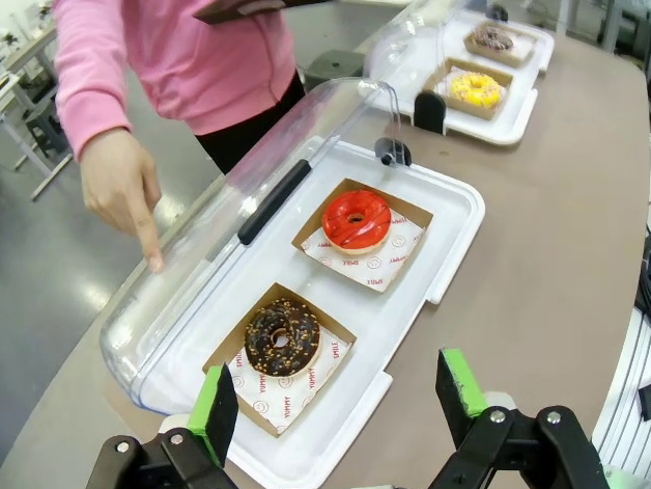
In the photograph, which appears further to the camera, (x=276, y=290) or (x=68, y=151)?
(x=68, y=151)

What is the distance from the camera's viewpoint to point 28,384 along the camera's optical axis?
4.990 feet

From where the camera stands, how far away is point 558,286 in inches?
16.58

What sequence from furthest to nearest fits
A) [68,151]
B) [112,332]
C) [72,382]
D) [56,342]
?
[68,151] → [56,342] → [72,382] → [112,332]

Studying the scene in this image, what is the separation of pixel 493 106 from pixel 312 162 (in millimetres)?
414

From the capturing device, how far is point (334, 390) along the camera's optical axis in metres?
0.405

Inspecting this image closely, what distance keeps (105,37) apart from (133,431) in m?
0.514

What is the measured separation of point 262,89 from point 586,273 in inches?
24.50

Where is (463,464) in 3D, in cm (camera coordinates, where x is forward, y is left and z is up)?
(7.3, -3.3, -5.1)

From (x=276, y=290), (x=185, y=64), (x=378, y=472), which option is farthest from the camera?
(x=185, y=64)

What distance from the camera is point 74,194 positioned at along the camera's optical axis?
2.273 meters

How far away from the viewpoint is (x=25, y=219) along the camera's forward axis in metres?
2.306

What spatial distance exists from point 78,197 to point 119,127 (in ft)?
8.070

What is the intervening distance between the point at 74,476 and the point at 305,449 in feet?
5.401

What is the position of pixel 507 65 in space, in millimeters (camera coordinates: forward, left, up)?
(652, -376, 370)

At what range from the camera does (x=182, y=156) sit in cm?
217.0

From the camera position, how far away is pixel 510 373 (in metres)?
0.381

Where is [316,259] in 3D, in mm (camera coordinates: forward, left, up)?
(501, 12, -19)

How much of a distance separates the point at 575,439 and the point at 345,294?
397mm

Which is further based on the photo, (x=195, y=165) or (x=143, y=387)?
(x=195, y=165)

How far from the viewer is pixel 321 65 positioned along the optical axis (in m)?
1.640

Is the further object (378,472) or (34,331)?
(34,331)

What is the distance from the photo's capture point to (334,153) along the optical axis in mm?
593
